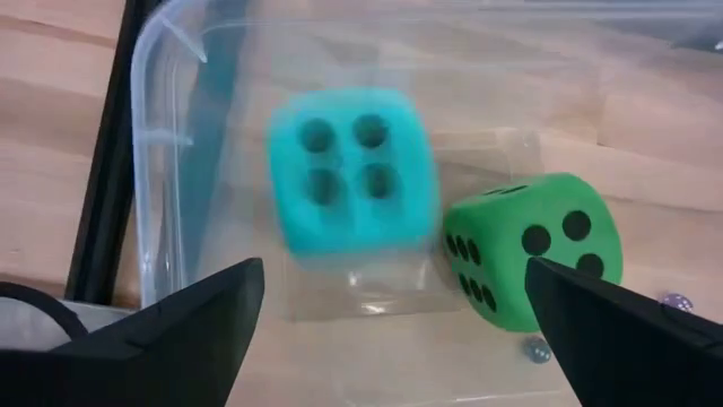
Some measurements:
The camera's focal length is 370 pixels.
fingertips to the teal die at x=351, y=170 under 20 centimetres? Yep
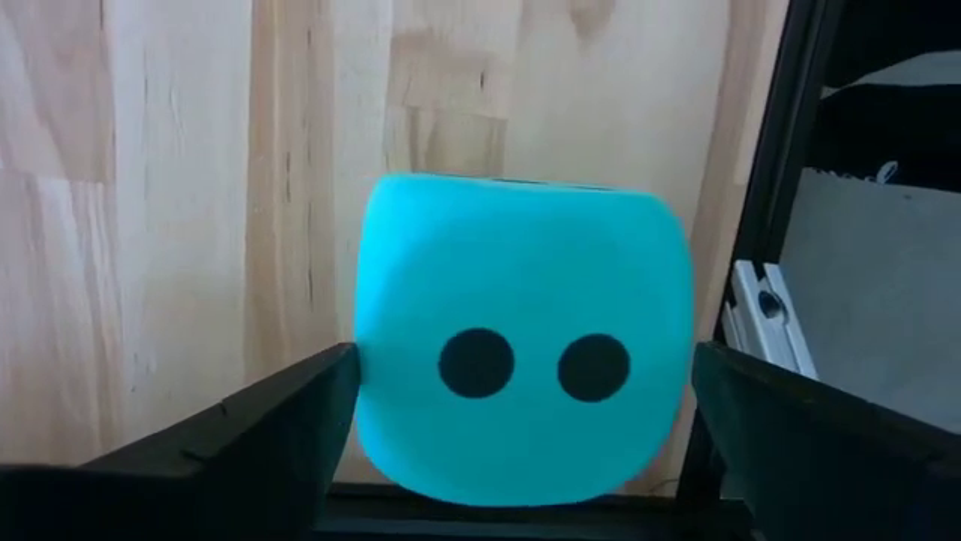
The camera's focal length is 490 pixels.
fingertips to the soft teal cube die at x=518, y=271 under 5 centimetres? Yep
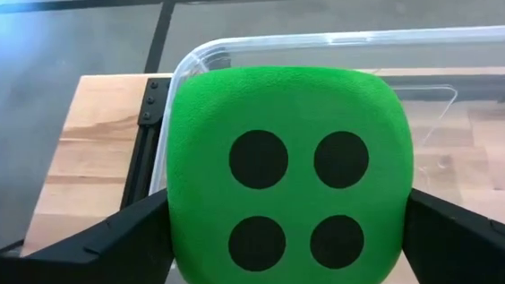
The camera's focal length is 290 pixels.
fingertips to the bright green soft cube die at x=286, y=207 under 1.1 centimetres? Nope
